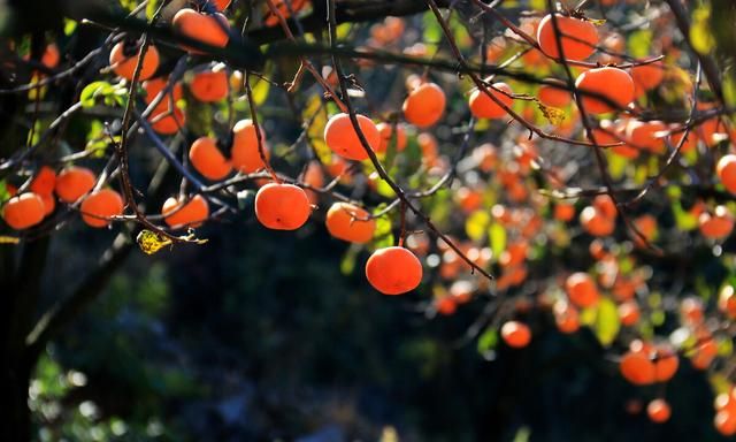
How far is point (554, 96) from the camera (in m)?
4.041
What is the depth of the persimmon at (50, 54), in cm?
451.1
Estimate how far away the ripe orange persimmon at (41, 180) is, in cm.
419.4
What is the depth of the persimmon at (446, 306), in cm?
637.5
